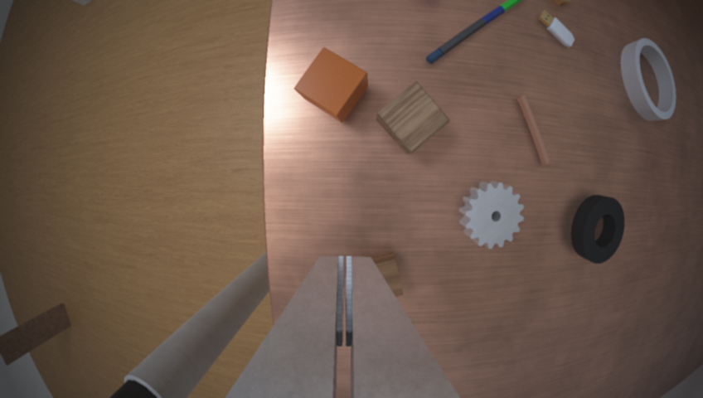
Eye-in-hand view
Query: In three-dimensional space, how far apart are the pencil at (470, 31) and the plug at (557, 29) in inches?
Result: 3.8 inches
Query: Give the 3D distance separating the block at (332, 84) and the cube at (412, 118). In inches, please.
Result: 2.2 inches
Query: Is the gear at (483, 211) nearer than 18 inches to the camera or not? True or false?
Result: True
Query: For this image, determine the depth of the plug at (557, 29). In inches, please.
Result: 7.0 inches
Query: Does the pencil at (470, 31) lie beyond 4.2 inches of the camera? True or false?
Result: True
